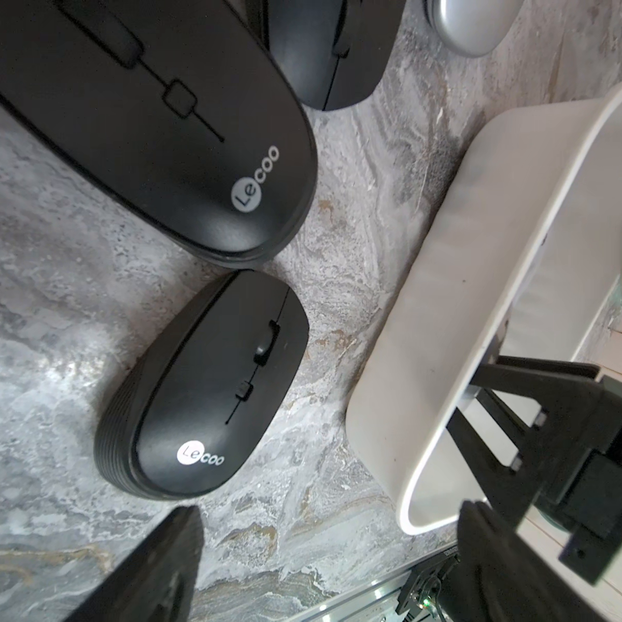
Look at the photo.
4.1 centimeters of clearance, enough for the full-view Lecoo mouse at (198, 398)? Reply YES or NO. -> NO
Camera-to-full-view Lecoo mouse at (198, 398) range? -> 12.4 centimeters
